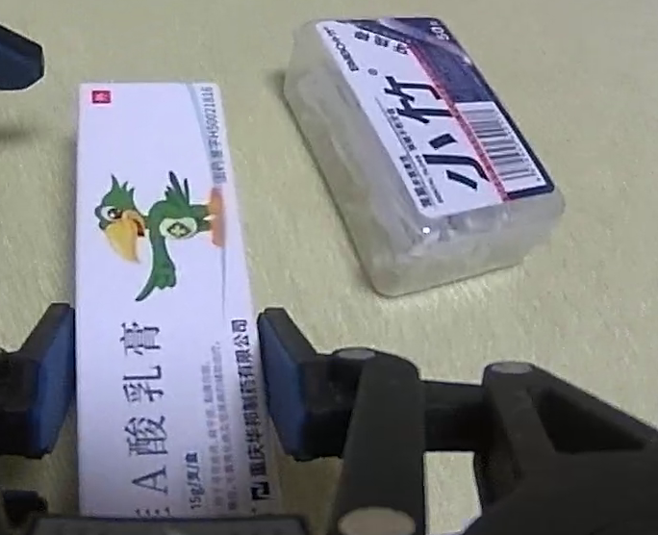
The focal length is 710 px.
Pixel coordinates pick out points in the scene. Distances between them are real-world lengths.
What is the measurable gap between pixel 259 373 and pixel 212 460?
1.8 cm

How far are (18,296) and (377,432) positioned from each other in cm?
11.8

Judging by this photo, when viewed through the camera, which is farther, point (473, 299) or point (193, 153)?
point (473, 299)

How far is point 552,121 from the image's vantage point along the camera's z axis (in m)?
0.27

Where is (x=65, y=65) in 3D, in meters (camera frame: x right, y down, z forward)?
(-0.087, -0.067, 0.220)

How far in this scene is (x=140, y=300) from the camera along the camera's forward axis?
0.423 feet

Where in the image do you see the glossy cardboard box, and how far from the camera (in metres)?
[161,264], 0.134 metres

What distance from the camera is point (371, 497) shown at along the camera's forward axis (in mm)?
71

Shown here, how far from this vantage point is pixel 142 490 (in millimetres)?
111

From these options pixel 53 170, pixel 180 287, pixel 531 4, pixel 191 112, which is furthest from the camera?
pixel 531 4

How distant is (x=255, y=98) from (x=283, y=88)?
0.01 meters

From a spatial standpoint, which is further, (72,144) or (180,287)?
(72,144)

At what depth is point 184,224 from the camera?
5.52 inches

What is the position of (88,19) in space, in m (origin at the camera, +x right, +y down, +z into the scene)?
(-0.086, -0.090, 0.239)

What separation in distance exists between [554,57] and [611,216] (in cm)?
9.0

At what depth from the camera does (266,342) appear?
12.8 cm

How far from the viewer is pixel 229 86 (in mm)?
235

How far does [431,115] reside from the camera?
19.5 centimetres
